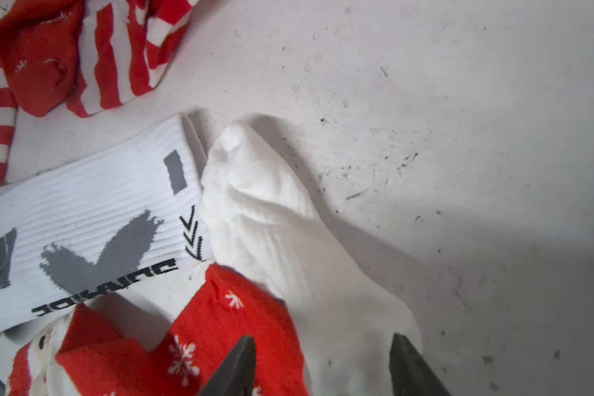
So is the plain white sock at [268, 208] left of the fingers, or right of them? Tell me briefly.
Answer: Left!
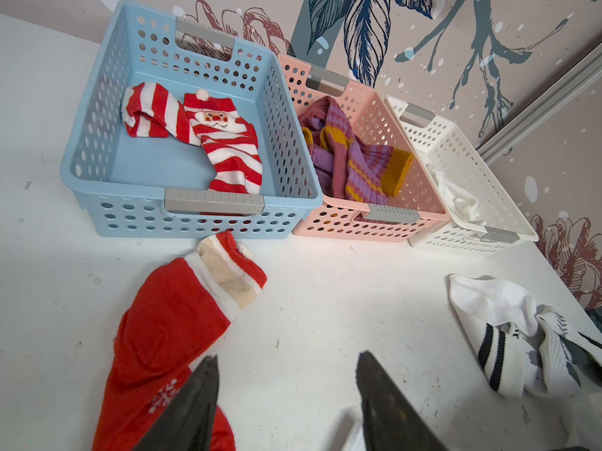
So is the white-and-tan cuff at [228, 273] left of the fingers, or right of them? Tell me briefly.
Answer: Left!
